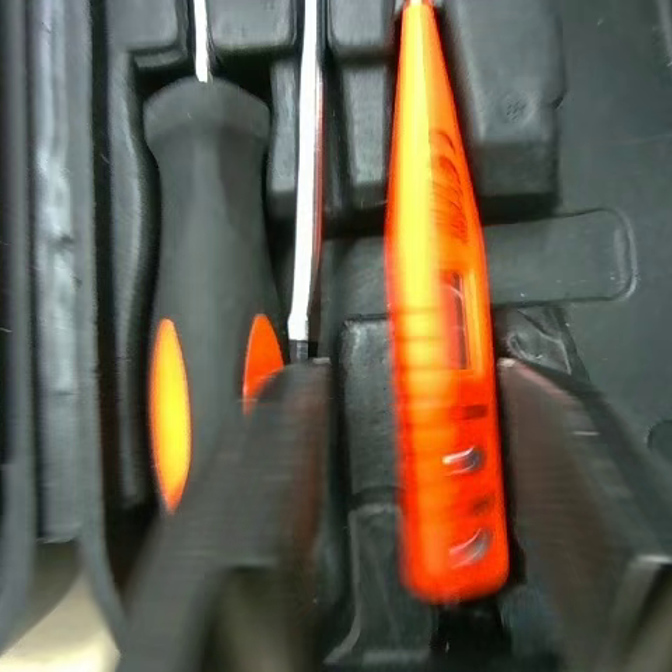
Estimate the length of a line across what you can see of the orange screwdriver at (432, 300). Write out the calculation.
Real size ≈ 1.6 cm
Endpoints: (389, 303), (487, 298)
Apparent size = √((487 - 389)² + (303 - 298)²) = 98 px
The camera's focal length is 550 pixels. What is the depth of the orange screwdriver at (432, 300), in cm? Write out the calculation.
Distance from the camera = focal length × real size / apparent size = 550 × 1.6 / 98 = 9.0 cm
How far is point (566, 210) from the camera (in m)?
0.117
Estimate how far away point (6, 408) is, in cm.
9.6
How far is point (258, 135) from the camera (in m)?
0.106
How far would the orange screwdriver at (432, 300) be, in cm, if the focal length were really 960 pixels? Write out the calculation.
Distance from the camera = focal length × real size / apparent size = 960 × 1.6 / 98 = 15.7 cm
